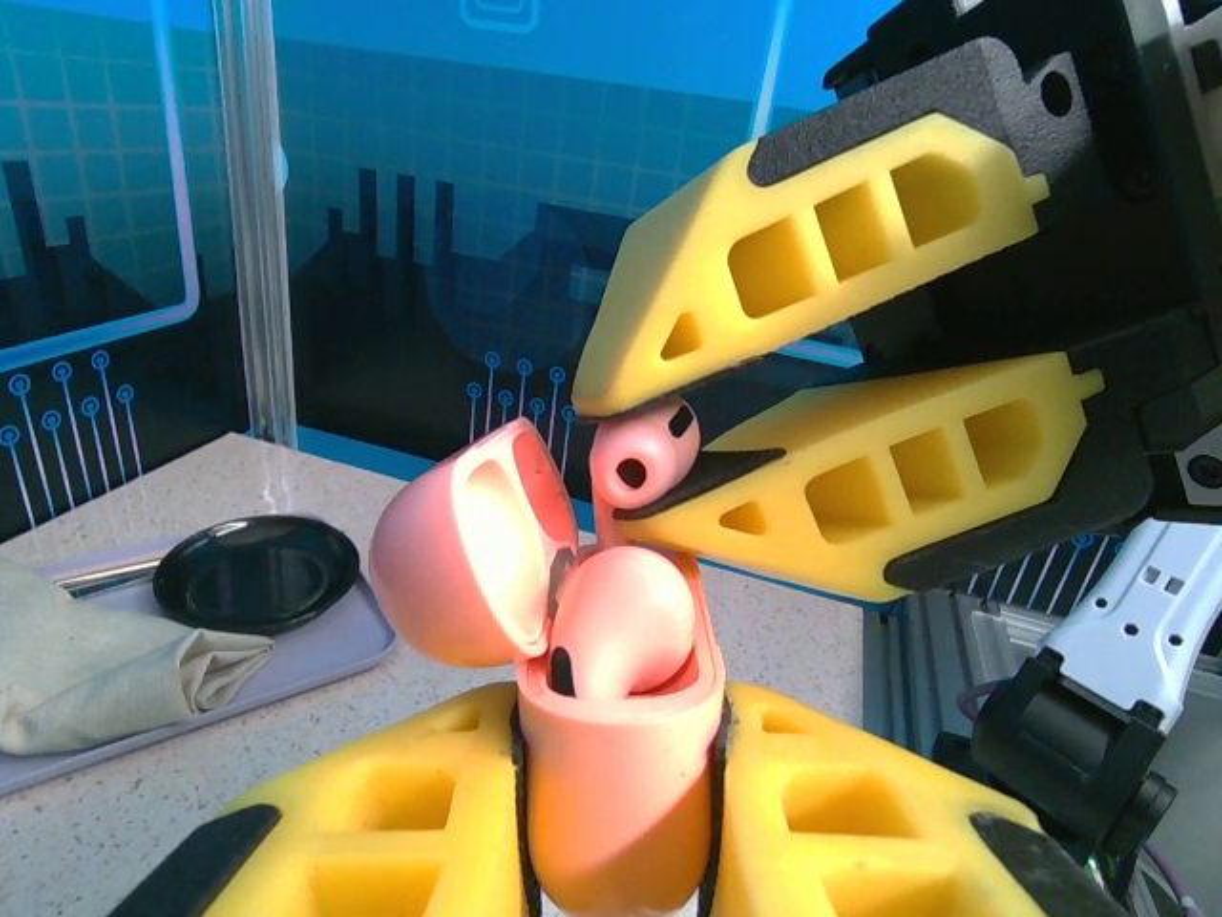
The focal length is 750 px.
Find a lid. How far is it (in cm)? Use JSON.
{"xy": [459, 547], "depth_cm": 6.6}
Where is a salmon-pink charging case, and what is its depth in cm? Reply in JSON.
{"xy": [613, 849], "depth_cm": 6.9}
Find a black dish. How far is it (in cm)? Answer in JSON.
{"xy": [256, 570], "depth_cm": 60.5}
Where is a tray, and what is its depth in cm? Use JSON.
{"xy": [314, 660], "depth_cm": 53.3}
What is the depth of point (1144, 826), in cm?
35.4
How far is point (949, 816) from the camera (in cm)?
6.1
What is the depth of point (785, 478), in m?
0.099
